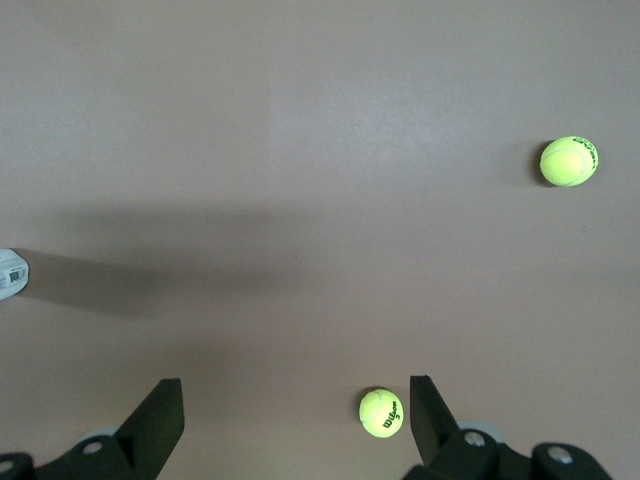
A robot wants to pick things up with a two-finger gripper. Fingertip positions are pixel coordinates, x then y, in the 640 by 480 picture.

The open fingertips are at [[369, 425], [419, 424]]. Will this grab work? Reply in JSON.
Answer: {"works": false, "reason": "finger_hits_object"}

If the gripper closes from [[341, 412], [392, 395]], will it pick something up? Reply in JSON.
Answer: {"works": false, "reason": "slips"}

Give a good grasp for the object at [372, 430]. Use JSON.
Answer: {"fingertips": [[353, 415], [407, 403]]}

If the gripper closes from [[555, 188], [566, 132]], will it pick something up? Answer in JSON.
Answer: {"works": true}

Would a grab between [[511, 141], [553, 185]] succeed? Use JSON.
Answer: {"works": false, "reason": "finger_hits_object"}

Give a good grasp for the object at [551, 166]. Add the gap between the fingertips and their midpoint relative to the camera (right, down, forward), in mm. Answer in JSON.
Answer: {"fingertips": [[560, 192], [568, 128]], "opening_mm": 86, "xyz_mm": [330, -110, 524]}

